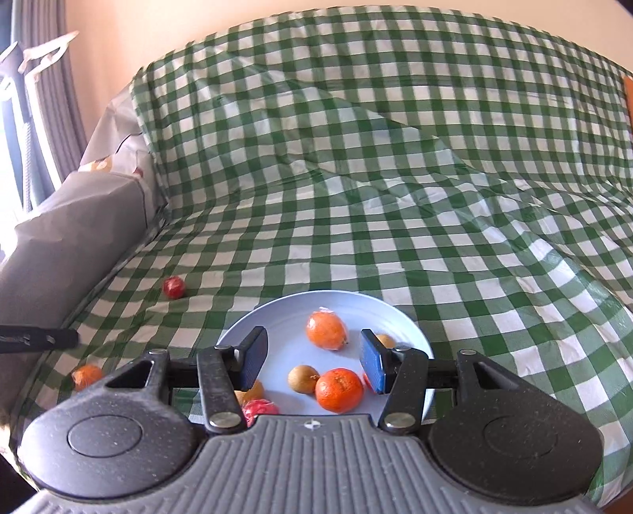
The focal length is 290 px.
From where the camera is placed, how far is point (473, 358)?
83mm

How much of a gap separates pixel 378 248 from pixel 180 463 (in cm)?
40.4

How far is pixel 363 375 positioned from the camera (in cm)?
24.8

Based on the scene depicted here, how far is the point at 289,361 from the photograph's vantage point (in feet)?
0.91

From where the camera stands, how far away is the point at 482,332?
0.27 meters

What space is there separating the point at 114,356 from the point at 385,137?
23.60 inches

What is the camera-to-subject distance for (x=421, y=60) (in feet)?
1.65

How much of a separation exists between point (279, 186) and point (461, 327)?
0.44 m

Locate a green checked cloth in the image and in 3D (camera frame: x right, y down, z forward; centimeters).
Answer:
(396, 198), at (14.8, -11.9, 50.3)

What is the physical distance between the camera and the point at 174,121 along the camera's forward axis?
587mm

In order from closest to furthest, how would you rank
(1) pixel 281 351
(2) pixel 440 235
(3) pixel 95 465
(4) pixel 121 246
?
(3) pixel 95 465 < (1) pixel 281 351 < (2) pixel 440 235 < (4) pixel 121 246

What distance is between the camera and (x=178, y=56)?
0.54 meters

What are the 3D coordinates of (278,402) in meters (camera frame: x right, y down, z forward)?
(-0.030, 0.120, 0.239)

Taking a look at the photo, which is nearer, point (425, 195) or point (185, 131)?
point (425, 195)

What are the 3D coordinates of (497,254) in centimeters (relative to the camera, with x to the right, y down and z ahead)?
(26.9, -1.5, 37.3)

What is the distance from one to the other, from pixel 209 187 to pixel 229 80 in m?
0.25

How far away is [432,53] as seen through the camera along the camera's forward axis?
0.49m

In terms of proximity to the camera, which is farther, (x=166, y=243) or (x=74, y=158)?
(x=74, y=158)
